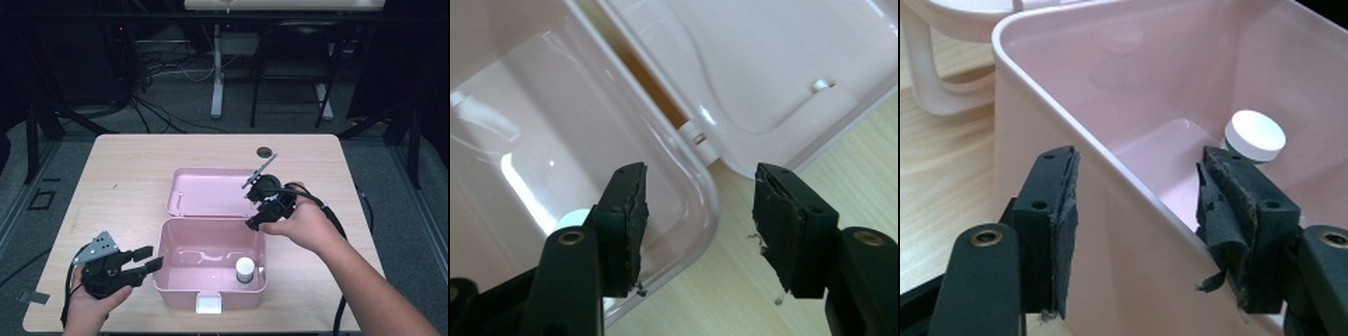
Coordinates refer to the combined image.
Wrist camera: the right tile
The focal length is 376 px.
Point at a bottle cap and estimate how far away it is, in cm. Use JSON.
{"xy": [1255, 135], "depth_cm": 25.9}
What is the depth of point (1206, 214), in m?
0.09
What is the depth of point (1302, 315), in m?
0.07
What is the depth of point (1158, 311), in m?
0.11
